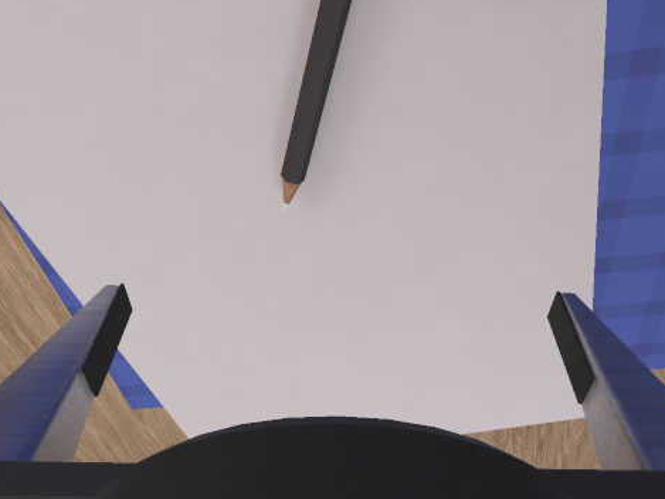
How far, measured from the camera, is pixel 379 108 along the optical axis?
0.226 m

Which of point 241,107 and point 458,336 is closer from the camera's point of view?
point 241,107

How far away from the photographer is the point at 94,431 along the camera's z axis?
151.3cm

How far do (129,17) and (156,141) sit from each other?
0.050m

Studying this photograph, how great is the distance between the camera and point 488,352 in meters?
0.322

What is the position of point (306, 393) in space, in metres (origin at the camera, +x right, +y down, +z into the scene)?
(-0.016, 0.090, 0.350)

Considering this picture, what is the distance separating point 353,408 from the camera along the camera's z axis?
36.0 cm

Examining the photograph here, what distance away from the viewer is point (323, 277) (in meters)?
0.286

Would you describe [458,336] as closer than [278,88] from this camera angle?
No

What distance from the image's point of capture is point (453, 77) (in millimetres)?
217

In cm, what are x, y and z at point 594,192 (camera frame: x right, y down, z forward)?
(11.8, -2.6, 24.9)

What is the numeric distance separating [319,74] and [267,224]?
3.26 inches

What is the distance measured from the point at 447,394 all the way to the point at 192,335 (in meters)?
0.160

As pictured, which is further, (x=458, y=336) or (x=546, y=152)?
(x=458, y=336)

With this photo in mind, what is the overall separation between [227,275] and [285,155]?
0.268 ft

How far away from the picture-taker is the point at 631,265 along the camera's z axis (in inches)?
10.93

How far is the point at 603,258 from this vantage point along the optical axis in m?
0.275
